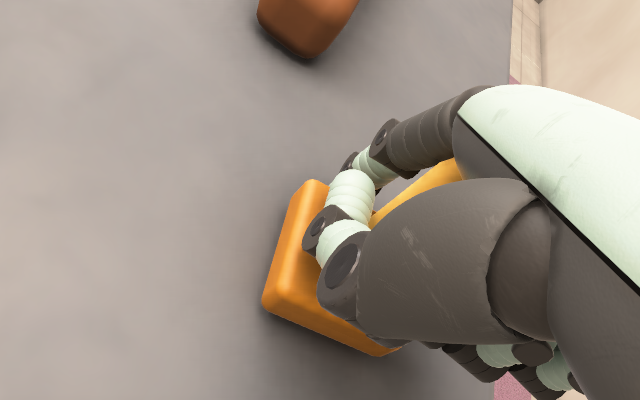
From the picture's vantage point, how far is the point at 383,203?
225 millimetres

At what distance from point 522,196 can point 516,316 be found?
0.061ft

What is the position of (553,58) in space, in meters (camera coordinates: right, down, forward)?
(1.235, -0.748, 2.582)

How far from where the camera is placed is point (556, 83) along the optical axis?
2401 mm

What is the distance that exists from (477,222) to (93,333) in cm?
10.9

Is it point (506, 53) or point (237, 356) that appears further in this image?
point (506, 53)

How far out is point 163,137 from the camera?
178mm

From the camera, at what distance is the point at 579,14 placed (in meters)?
2.626

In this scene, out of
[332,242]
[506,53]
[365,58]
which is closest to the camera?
[332,242]

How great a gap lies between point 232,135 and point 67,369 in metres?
0.103

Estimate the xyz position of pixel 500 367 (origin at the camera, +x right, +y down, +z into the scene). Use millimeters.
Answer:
(47, 44, 127)

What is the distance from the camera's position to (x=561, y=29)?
8.868 feet

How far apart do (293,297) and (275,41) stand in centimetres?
14.2

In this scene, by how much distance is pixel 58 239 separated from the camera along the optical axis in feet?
0.462

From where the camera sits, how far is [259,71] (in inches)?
8.81

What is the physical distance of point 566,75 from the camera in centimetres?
236.5

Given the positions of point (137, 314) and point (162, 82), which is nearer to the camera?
point (137, 314)

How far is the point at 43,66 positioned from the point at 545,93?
156 millimetres

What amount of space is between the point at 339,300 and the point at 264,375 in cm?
6.2

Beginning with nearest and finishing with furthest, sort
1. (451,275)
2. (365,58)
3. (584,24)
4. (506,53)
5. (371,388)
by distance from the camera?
(451,275) → (371,388) → (365,58) → (506,53) → (584,24)

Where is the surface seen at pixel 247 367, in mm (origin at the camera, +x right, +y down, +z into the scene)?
(-23, 52, 152)

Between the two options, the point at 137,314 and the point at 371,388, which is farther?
the point at 371,388

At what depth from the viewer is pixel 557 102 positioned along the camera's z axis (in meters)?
0.091
